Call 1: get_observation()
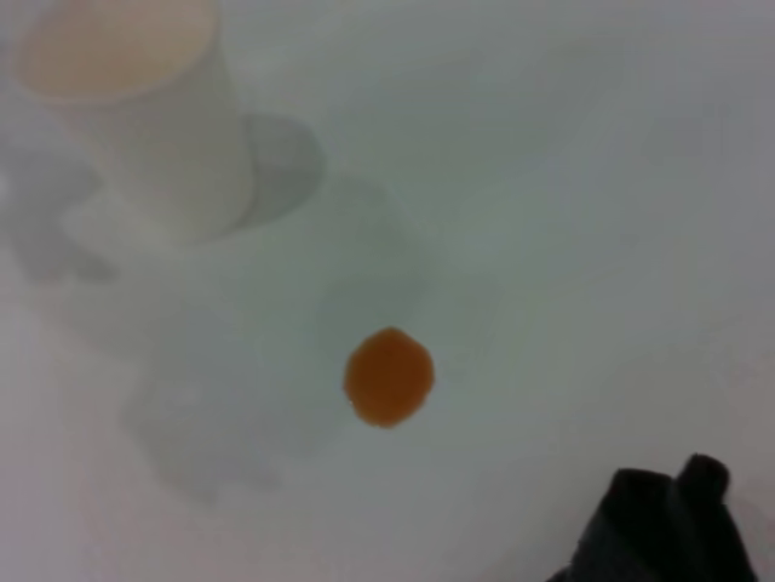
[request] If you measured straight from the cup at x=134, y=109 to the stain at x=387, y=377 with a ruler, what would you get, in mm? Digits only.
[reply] 125
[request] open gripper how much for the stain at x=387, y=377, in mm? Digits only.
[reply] 34
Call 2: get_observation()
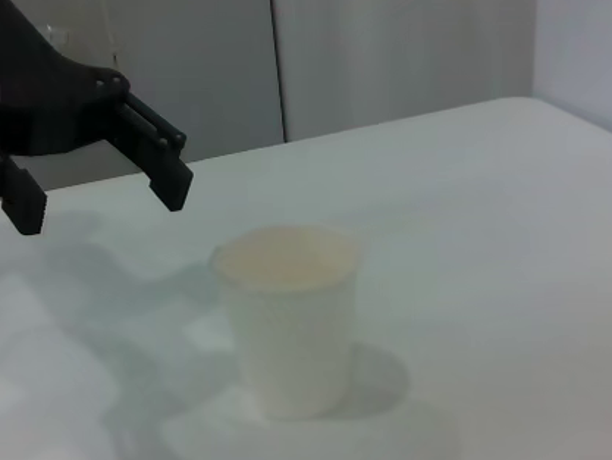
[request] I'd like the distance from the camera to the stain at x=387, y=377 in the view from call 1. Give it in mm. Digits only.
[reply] 262
